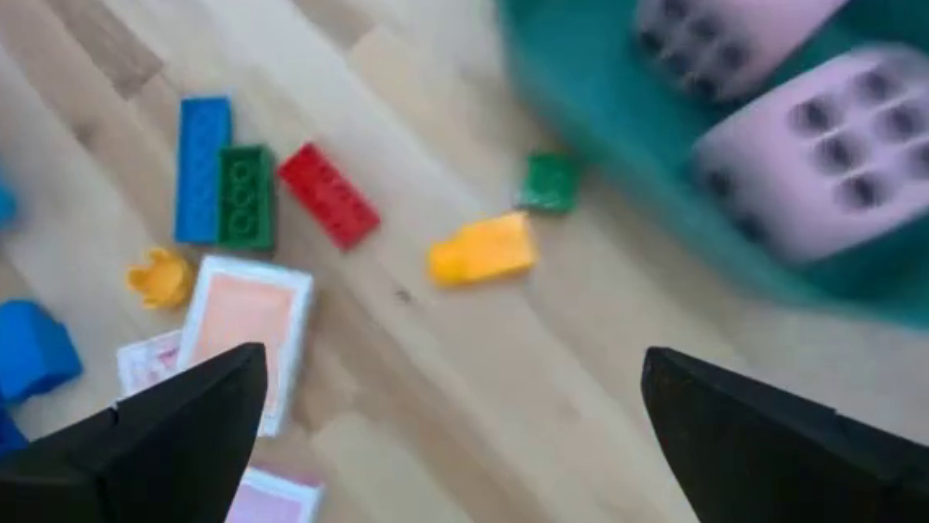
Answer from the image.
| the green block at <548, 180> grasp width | 3.2 cm. |
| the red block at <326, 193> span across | 3.2 cm. |
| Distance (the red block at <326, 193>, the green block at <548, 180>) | 13.1 cm. |
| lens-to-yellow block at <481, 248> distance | 29.4 cm. |
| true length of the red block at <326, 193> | 6.8 cm. |
